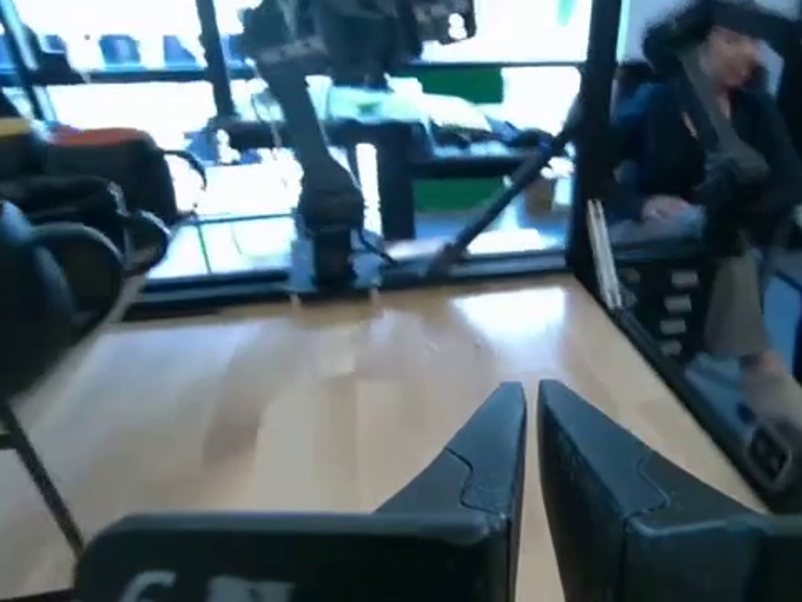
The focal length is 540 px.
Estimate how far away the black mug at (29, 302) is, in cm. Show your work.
True span ≈ 9.8 cm
Endpoints: (29, 223), (29, 385)
Apparent span = 385 - 223 = 162 px
Distance from the camera = focal length · true span / apparent span = 540 · 9.8 / 162 = 32.7 cm
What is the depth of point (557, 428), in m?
0.084
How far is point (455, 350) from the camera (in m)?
0.653
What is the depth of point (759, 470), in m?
0.457
